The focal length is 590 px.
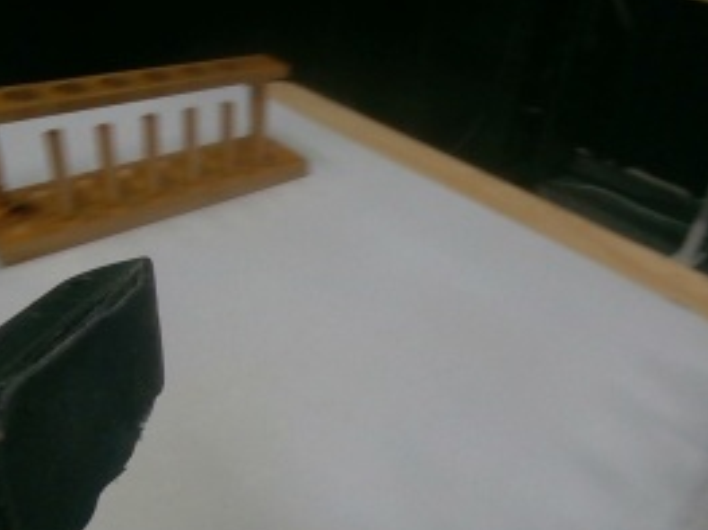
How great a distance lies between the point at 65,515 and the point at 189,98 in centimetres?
60.9

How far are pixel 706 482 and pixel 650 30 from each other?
201.5cm

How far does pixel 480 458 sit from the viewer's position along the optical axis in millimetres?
278

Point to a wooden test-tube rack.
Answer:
[117, 154]

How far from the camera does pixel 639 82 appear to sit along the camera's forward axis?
1.972 meters

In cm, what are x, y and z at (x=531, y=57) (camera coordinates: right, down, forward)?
(48.2, -56.2, 154.3)

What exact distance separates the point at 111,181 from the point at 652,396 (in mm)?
360

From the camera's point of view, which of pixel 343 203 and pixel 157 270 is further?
pixel 343 203

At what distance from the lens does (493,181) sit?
58.2 centimetres

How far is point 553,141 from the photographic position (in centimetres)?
176.9

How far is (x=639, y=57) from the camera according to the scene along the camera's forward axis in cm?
193.6

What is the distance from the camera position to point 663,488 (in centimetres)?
27.2

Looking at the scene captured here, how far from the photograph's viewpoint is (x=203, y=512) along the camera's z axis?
9.62 inches

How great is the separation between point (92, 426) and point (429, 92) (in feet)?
5.387

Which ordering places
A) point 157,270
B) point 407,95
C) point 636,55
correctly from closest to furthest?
point 157,270, point 407,95, point 636,55

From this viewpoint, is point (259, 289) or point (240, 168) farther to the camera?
point (240, 168)

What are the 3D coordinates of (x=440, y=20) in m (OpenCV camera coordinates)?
(0.228, -0.645, 1.507)

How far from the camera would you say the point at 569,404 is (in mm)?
312
